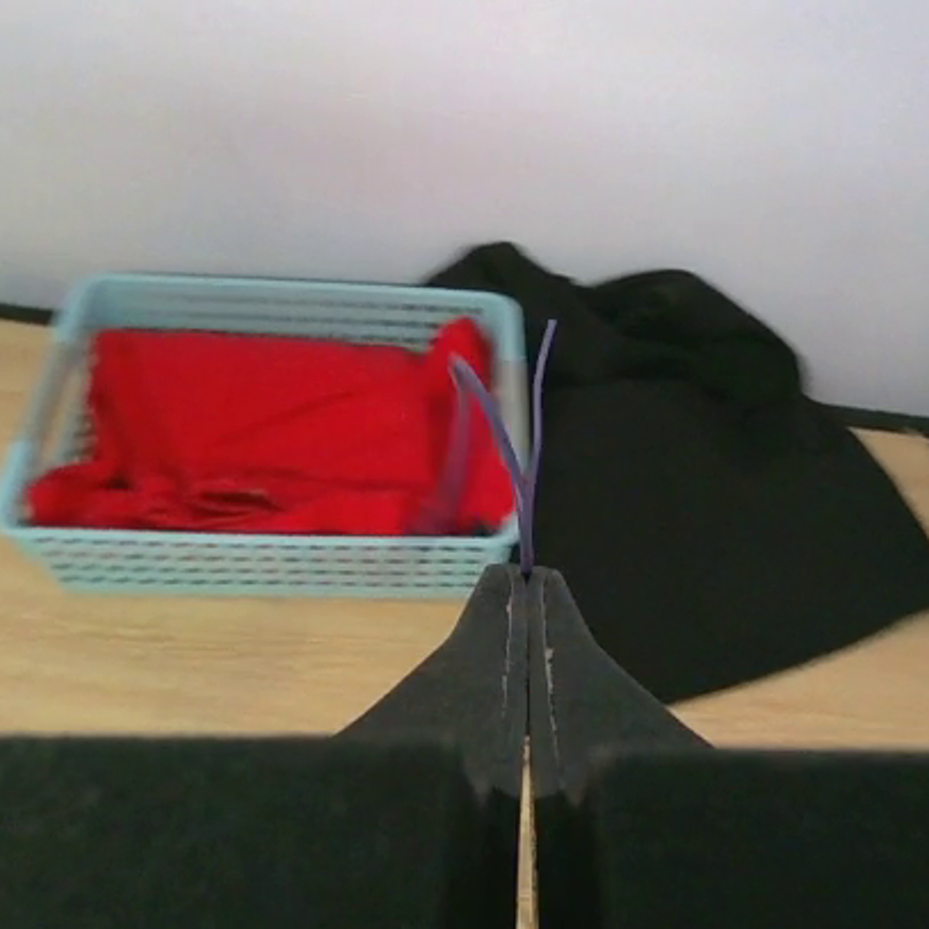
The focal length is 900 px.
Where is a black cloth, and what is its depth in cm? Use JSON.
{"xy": [726, 532], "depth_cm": 59.0}
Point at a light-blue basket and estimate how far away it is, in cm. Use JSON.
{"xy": [94, 560], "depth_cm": 51.1}
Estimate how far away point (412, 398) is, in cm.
59.2
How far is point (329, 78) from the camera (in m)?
0.545
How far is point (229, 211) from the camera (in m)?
0.626
